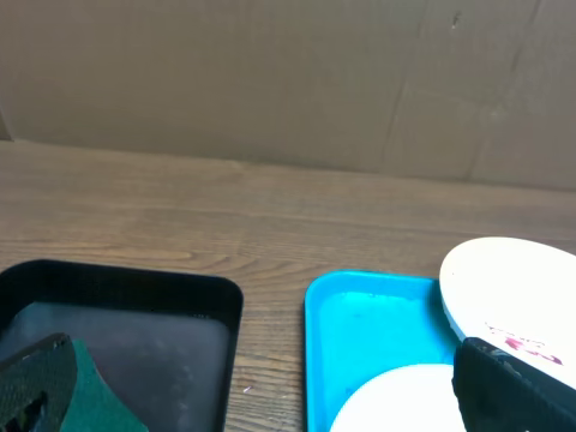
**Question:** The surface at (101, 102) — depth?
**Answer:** 22.9 in.

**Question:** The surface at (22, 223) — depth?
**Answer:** 16.3 in.

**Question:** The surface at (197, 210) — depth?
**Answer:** 18.6 in.

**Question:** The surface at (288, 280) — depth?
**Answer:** 14.9 in.

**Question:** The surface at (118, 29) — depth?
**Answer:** 20.6 in.

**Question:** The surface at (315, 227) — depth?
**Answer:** 18.4 in.

